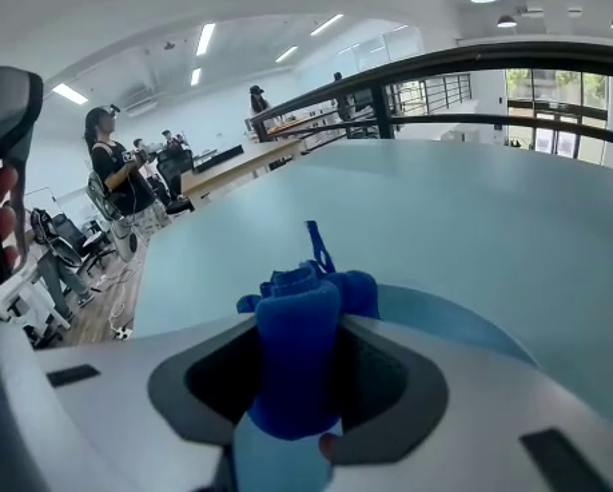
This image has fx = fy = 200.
The depth of the cloth near x=299, y=346 is 86 mm.
In this image, the depth of pixel x=410, y=266 is roughly 207 mm.
Relative to pixel x=301, y=376, pixel x=226, y=62 is further back by 3983 mm.
The estimated depth of pixel x=255, y=207 from the camera is 450 mm.
Checking pixel x=218, y=125 against pixel x=297, y=143, the farther from the camera turns out to be pixel x=218, y=125.
The distance separating the cloth near x=299, y=346 and pixel x=301, y=376 is roughly 17 mm.
The estimated depth of pixel x=214, y=242 from the camera is 371 mm.
